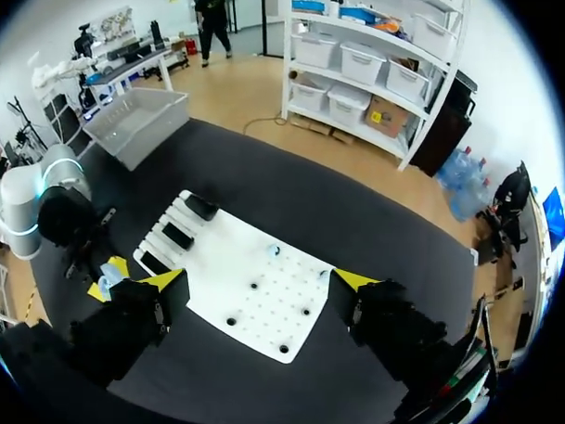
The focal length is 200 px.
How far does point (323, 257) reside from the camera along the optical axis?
0.945ft

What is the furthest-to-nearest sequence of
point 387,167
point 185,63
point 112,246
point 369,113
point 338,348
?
point 185,63 → point 387,167 → point 369,113 → point 112,246 → point 338,348

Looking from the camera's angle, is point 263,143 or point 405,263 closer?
point 405,263

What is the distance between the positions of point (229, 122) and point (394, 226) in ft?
5.395

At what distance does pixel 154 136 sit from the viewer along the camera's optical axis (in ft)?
1.187

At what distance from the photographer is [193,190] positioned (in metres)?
0.333

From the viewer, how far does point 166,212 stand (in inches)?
11.72

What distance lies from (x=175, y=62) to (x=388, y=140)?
3329 millimetres

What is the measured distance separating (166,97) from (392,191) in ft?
4.819

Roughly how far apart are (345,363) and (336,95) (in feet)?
4.974

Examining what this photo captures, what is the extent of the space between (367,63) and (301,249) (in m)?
1.232

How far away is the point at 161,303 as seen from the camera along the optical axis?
6.6 centimetres

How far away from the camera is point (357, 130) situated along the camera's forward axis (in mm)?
1380

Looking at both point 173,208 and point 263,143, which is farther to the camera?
point 263,143

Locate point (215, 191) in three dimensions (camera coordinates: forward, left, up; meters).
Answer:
(0.335, 0.119, 0.036)

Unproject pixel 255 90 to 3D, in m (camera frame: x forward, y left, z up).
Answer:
(1.892, 0.278, 1.367)

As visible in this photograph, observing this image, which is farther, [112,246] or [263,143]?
[263,143]

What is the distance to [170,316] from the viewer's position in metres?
0.071

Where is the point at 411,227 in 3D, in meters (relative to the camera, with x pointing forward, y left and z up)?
(0.321, -0.251, -0.033)

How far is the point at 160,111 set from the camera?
33.7 centimetres

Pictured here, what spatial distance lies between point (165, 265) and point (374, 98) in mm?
1577

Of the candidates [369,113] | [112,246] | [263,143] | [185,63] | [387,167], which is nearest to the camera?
[112,246]

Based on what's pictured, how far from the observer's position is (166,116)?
360 millimetres
